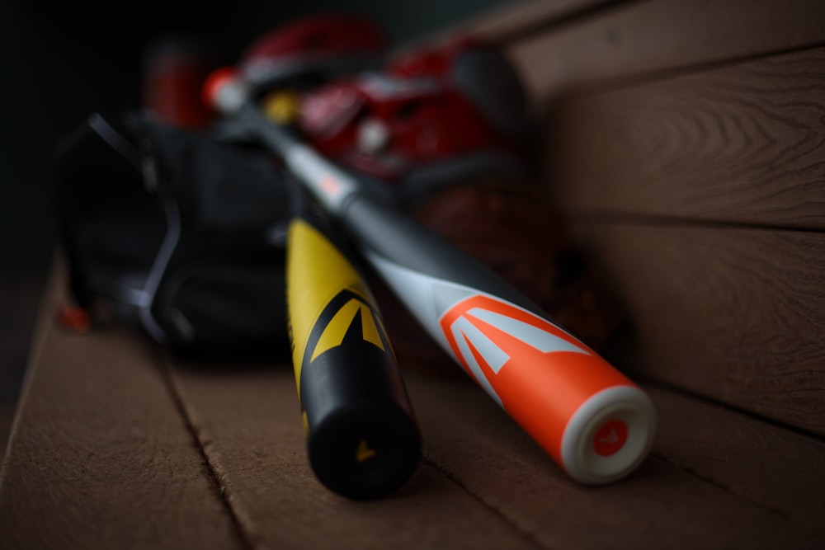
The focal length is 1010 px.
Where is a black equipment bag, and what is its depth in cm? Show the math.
Position in the image: (176, 232)
Edges: (77, 129), (288, 345)
Apparent span = sqrt((288 - 77)**2 + (345 - 129)**2) = 302 px
True span ~ 31.0 cm
Depth = focal length * true span / apparent span = 1010 * 31.0 / 302 = 103.7 cm
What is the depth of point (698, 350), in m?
0.86
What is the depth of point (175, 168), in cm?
102.5
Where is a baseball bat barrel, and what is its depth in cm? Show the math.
Position in the image: (482, 320)
Edges: (218, 86), (640, 462)
Apparent span = sqrt((640 - 218)**2 + (462 - 86)**2) = 565 px
True span ~ 39.8 cm
Depth = focal length * true span / apparent span = 1010 * 39.8 / 565 = 71.1 cm
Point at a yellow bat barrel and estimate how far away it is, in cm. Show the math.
Position in the image: (346, 373)
Edges: (301, 217), (378, 496)
Apparent span = sqrt((378 - 301)**2 + (496 - 217)**2) = 289 px
True span ~ 18.7 cm
Depth = focal length * true span / apparent span = 1010 * 18.7 / 289 = 65.4 cm
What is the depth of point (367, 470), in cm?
64.3
